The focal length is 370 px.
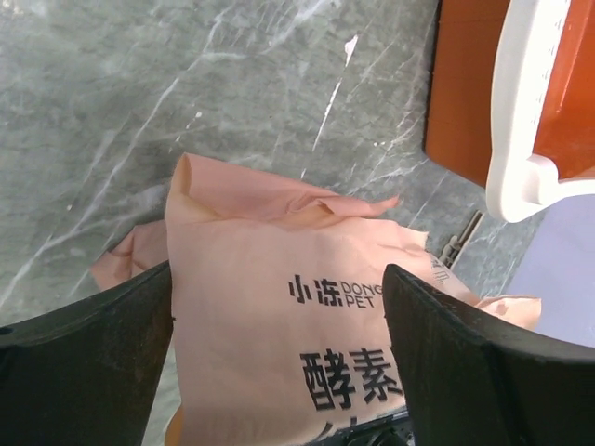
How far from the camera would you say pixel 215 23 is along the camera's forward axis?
220 millimetres

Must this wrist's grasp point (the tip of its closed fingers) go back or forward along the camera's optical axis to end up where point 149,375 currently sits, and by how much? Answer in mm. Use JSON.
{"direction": "back", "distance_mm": 33}

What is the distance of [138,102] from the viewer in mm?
211

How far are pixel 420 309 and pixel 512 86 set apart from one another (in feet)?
0.723

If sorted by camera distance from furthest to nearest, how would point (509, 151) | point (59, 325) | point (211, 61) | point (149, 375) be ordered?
1. point (509, 151)
2. point (211, 61)
3. point (149, 375)
4. point (59, 325)

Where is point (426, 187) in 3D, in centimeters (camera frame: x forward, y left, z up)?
(41.5, -14.8, 4.4)

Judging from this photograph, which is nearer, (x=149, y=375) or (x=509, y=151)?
(x=149, y=375)

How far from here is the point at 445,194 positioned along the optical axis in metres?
0.447

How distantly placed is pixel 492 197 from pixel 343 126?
0.445 feet

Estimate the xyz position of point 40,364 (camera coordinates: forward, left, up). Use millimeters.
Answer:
(67, 48, -26)

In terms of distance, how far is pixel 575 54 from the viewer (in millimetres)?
496

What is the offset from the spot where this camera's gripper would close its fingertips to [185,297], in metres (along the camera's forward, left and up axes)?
(0.015, 0.044, -0.015)

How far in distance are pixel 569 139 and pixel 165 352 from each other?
562mm

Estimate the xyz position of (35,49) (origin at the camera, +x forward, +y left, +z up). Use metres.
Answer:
(0.176, 0.127, 0.086)

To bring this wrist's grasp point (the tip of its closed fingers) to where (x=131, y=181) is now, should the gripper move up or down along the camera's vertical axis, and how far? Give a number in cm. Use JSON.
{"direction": "up", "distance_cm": 4.5}

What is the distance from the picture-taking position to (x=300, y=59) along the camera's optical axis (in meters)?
0.263

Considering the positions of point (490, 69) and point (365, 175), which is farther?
point (365, 175)

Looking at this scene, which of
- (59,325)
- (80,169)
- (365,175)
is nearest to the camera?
(59,325)

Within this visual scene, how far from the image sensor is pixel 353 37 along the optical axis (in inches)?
11.16

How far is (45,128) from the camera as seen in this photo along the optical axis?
189 mm

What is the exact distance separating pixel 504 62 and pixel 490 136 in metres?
0.069

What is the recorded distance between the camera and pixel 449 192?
0.449m

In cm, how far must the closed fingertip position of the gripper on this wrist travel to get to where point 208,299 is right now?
4.4

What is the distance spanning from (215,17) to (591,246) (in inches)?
29.56

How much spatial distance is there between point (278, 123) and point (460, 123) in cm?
17.1

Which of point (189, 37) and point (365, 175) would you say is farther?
point (365, 175)

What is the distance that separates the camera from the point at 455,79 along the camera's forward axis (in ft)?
1.049
